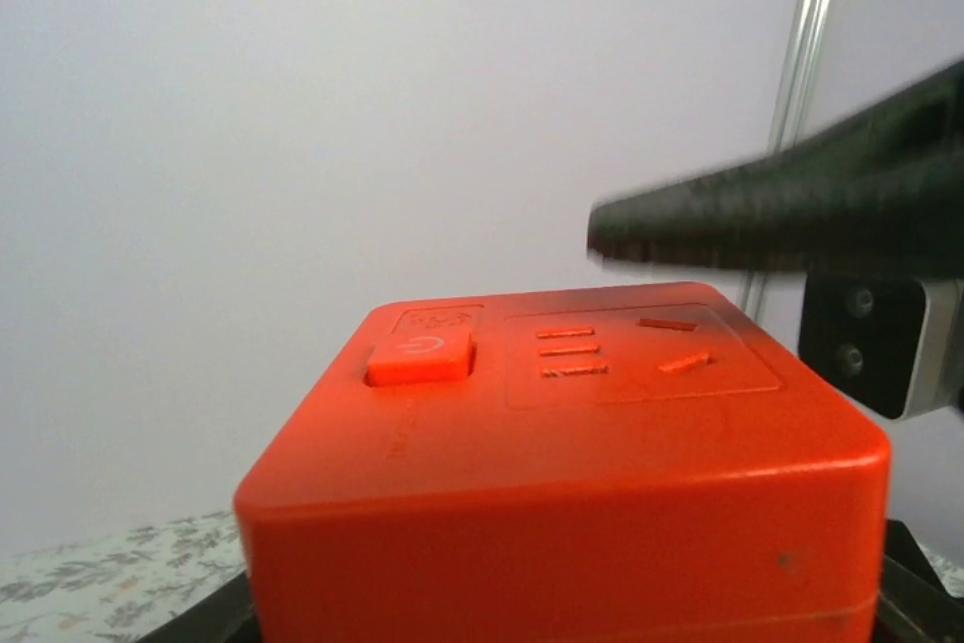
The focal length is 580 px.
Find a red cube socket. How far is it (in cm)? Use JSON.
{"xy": [561, 468], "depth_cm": 5.1}
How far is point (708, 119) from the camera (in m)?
0.702
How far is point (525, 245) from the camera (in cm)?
62.4
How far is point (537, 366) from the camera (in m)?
0.071
